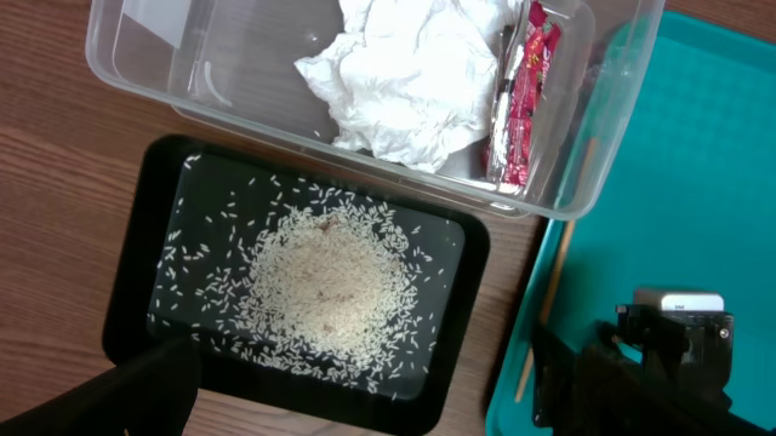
<question>sideways move needed to align with the black tray seen at [209, 181]?</question>
<answer>15.1 cm to the left.</answer>
<question>The teal tray seen at [674, 231] - right of the hand or not? Answer yes or no.</question>
<answer>Yes.</answer>
<question>Question for the scene: gripper goes 10 cm ahead in its facing direction — is the teal tray seen at [674, 231] still beyond it? Answer yes or no.</question>
<answer>Yes.</answer>
